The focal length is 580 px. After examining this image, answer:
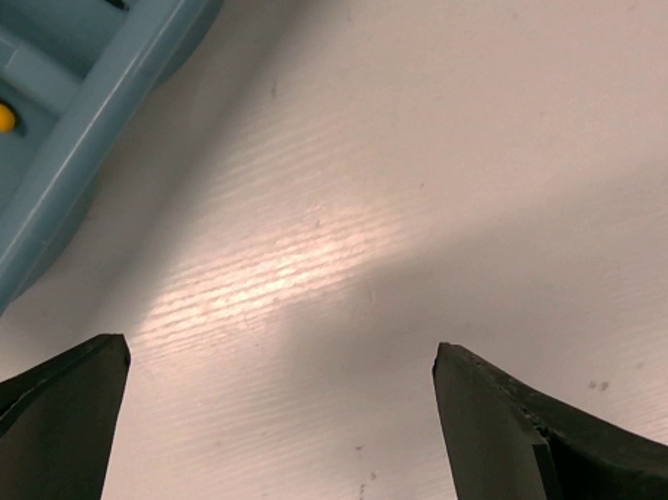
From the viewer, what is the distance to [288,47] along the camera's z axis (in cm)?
28.8

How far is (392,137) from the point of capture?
283 millimetres

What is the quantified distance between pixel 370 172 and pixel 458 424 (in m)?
0.18

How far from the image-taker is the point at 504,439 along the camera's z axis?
3.81 inches

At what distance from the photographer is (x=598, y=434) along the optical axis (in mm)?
85

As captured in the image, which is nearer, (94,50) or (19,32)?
(19,32)

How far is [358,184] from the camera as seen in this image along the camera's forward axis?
0.929 feet

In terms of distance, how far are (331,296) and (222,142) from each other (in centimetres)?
9.3

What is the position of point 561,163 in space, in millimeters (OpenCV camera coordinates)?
(106, -40, 278)

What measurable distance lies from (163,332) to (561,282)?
19.5cm

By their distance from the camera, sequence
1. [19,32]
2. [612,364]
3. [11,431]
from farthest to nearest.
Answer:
1. [612,364]
2. [19,32]
3. [11,431]

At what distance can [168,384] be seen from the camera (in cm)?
28.4

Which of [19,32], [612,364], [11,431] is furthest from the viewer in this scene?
[612,364]

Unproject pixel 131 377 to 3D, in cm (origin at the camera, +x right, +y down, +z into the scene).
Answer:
(-10.4, 6.5, 28.5)

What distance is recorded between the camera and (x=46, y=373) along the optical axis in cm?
10.7

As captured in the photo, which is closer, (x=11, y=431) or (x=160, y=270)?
(x=11, y=431)

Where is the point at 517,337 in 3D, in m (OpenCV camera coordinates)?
(0.087, 0.042, 0.275)

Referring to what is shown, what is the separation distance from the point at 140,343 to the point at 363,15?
0.20 metres

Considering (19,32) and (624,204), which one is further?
(624,204)

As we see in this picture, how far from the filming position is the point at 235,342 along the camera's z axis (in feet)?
0.93

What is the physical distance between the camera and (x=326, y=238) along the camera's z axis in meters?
0.28

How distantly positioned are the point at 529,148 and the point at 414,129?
0.05 metres

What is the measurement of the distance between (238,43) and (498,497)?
0.25 metres
